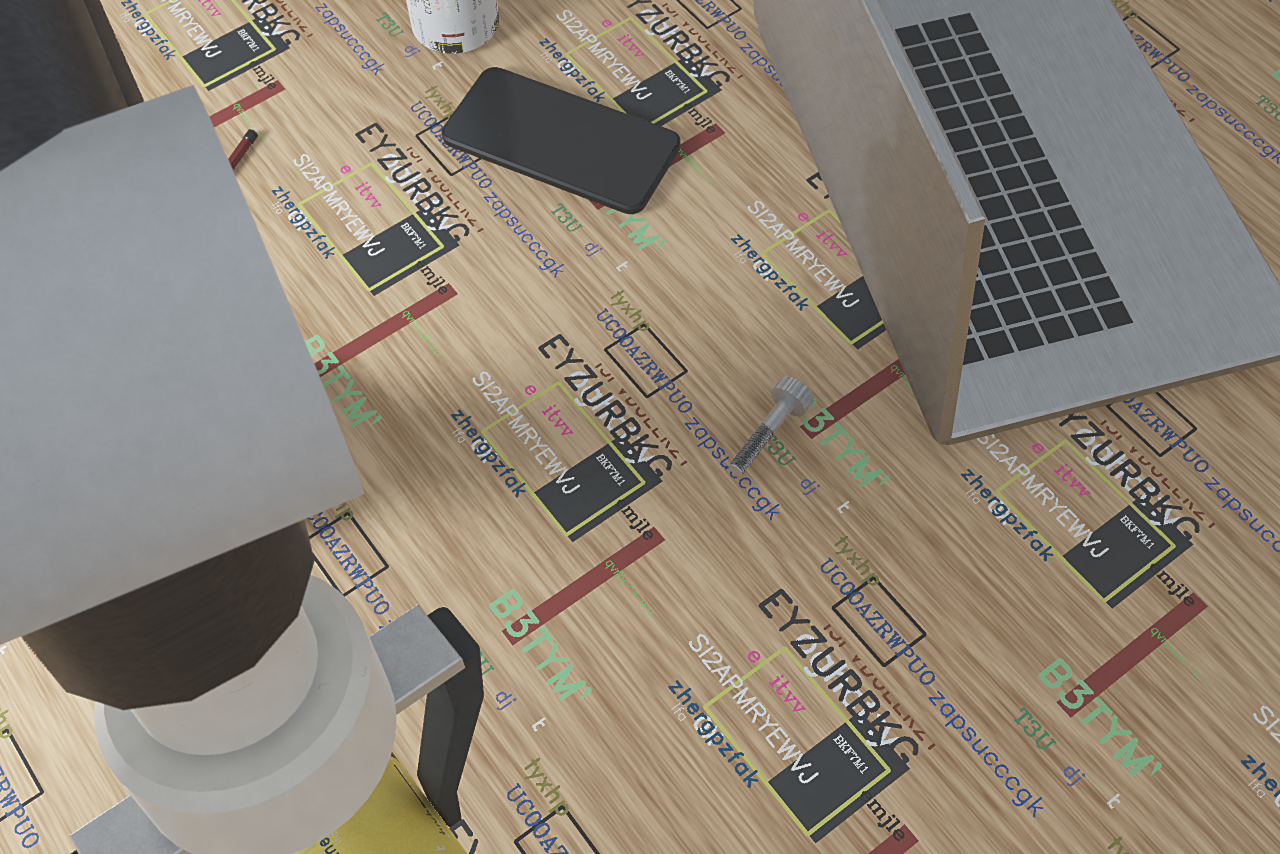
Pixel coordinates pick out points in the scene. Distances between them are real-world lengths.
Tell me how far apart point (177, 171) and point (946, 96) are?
2.638 ft

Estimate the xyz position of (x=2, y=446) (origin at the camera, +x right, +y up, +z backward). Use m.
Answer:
(-0.105, -0.003, -0.249)

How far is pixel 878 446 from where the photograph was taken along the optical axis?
0.879 m

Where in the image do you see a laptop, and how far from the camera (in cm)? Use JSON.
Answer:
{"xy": [1055, 187], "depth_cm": 95.5}

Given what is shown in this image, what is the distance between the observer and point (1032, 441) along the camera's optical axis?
2.885 feet

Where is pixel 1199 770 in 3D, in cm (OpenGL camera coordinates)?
(29.0, -17.8, -78.2)

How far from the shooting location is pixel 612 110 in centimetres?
99.8

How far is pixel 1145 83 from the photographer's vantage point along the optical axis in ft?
3.273

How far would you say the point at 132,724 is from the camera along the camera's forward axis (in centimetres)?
37.1

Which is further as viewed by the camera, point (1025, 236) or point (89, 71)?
point (1025, 236)

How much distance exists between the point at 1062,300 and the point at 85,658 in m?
0.719

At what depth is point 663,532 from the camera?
0.854 meters

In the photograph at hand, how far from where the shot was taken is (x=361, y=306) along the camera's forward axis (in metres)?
0.934

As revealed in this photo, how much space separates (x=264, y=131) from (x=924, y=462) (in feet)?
1.594

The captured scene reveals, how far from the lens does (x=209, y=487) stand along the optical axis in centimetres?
26.7

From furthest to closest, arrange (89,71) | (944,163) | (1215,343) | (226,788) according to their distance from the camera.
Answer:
(1215,343)
(944,163)
(226,788)
(89,71)

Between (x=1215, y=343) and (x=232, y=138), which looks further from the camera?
(x=232, y=138)

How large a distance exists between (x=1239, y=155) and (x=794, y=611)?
1.442ft
